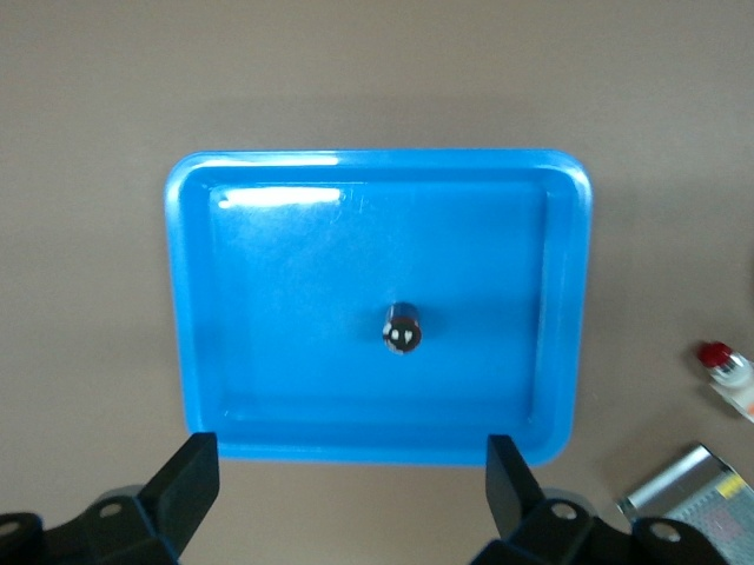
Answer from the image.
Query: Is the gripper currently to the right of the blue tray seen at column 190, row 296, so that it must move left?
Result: yep
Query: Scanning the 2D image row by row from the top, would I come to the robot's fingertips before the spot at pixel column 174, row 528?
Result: yep
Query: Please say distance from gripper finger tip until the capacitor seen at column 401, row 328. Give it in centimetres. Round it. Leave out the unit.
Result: 19
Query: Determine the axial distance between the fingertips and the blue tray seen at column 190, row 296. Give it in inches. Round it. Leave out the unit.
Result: 9
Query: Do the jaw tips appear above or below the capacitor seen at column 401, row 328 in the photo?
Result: below
